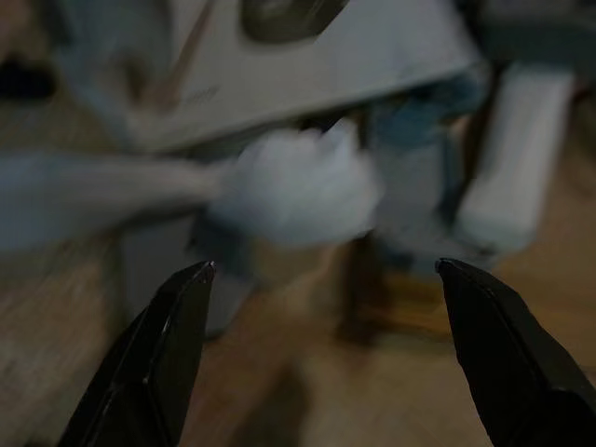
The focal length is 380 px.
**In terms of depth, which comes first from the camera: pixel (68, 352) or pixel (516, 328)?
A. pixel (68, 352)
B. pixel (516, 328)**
B.

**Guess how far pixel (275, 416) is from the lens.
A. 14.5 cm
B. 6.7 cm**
A.

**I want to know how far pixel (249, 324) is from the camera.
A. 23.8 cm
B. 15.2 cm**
B.

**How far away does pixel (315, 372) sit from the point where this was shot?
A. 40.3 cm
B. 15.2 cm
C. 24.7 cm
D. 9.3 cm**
B.

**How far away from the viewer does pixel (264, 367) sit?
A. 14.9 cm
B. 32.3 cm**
A.

